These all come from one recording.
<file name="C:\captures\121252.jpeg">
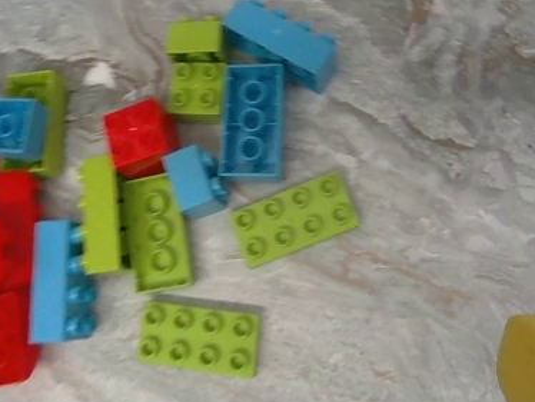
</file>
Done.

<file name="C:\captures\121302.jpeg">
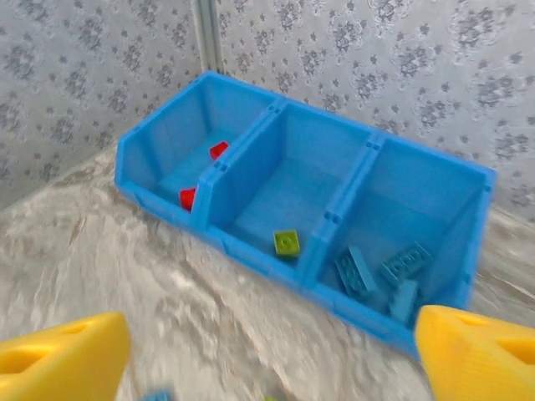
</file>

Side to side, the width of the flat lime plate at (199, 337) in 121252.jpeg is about 3.1 centimeters.
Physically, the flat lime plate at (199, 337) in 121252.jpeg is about 6.2 centimeters in length.
